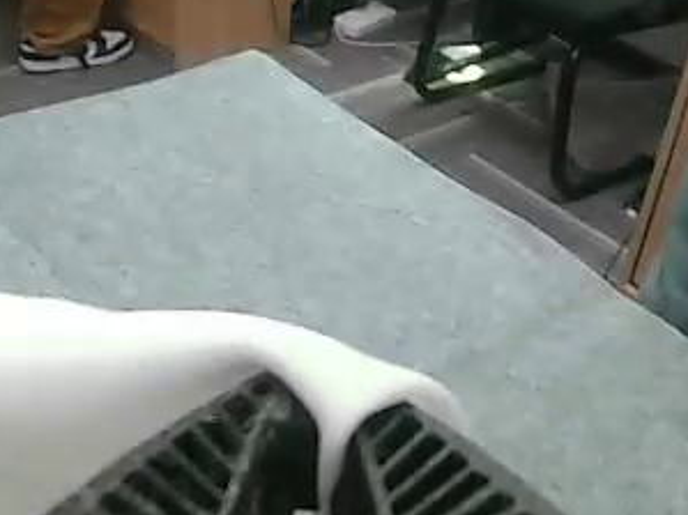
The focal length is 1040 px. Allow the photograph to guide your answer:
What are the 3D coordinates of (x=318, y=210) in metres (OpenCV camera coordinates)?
(-0.017, -0.032, 0.718)

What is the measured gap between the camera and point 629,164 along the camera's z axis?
7.042ft

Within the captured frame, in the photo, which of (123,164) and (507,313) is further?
(123,164)

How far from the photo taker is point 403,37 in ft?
8.524

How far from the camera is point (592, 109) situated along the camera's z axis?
7.709 ft

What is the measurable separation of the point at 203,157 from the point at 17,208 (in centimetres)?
13.5

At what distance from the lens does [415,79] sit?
92.92 inches

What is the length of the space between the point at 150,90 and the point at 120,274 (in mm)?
231

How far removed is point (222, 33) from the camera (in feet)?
8.003

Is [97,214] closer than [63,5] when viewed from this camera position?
Yes

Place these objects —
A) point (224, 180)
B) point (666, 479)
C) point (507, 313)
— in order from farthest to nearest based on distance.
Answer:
point (224, 180) > point (507, 313) > point (666, 479)

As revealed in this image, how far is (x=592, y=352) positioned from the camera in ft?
2.036

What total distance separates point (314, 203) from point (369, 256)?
0.222ft

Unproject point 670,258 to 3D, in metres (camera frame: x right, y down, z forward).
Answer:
(0.407, 0.002, 1.289)

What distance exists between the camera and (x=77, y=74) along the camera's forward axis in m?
2.344

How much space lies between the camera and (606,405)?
0.589 m

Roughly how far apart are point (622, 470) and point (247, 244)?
0.275 m
